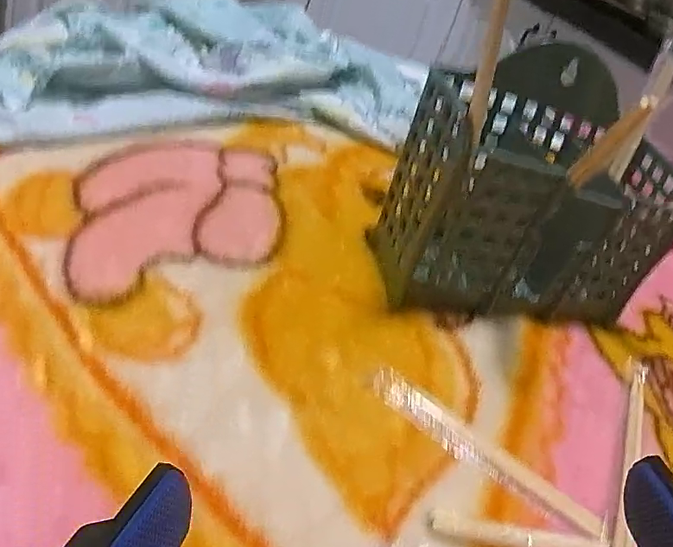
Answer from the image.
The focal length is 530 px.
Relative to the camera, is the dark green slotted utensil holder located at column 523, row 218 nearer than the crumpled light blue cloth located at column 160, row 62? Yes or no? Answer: Yes
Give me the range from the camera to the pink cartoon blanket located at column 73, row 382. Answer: In camera coordinates, the pink cartoon blanket located at column 73, row 382 has a depth of 21.1 centimeters.
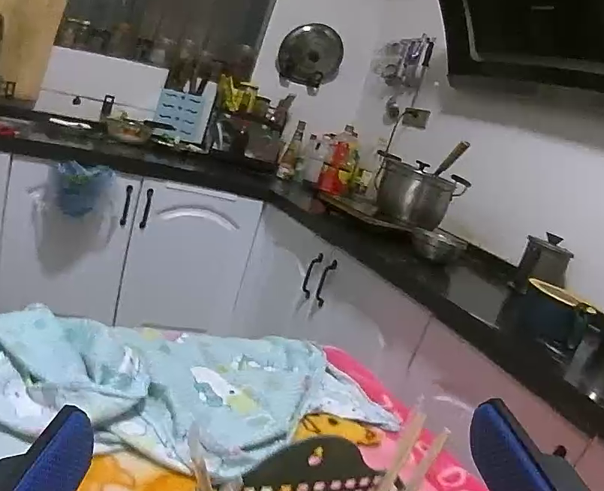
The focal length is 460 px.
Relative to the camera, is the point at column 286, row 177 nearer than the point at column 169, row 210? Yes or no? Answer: No
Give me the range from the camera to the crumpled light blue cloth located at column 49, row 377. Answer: In camera coordinates, the crumpled light blue cloth located at column 49, row 377 has a depth of 43.0 centimeters.
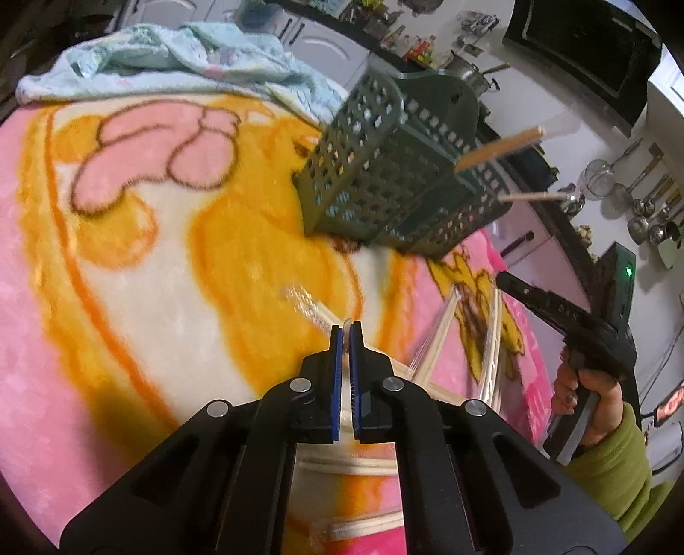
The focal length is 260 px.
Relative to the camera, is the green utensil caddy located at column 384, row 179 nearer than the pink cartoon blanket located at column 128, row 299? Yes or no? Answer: No
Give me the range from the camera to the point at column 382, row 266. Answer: In camera coordinates, the point at column 382, row 266 has a depth of 22.8 centimeters.
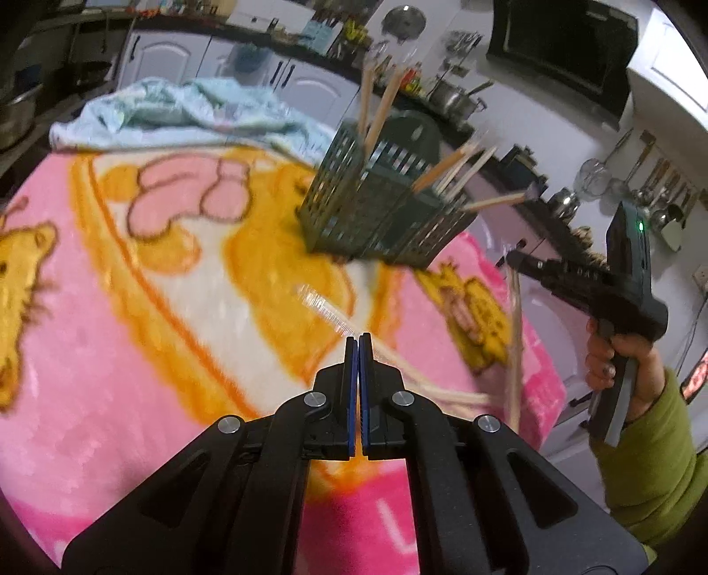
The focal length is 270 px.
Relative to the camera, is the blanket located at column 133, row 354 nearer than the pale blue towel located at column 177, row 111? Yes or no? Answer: Yes
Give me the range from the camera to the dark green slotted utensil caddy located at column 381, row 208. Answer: In camera coordinates, the dark green slotted utensil caddy located at column 381, row 208 has a depth of 25.7 centimeters.
